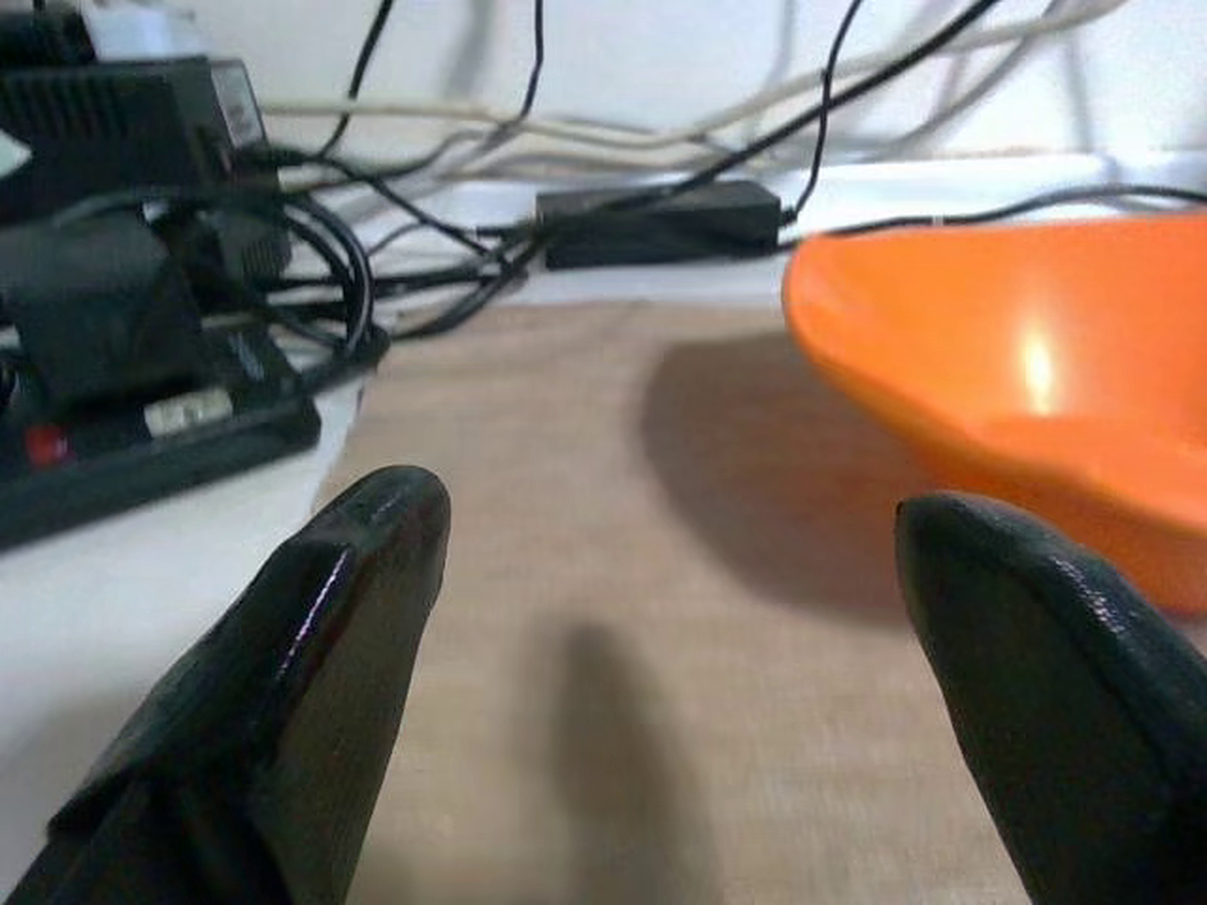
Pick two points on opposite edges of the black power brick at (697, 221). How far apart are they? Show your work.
Physical span: about 13.1 cm
Opposite edges: (550, 231), (782, 216)
Span in pixels = sqrt((782 - 550)^2 + (231 - 216)^2) = 232 px
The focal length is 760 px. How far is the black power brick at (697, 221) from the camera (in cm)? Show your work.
Distance = focal length * physical span / span in pixels = 760 * 13.1 / 232 = 42.9 cm
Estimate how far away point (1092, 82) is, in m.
0.46
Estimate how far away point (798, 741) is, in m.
0.15
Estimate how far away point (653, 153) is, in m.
0.44
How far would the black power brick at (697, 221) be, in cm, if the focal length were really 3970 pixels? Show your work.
Distance = focal length * physical span / span in pixels = 3970 * 13.1 / 232 = 224.2 cm
